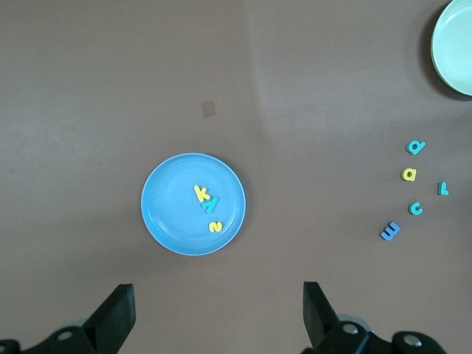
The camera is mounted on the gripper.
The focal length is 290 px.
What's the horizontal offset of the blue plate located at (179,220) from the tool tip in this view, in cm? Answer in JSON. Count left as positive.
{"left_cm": 10.6}
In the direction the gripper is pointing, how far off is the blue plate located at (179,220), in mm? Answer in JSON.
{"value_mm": 397}
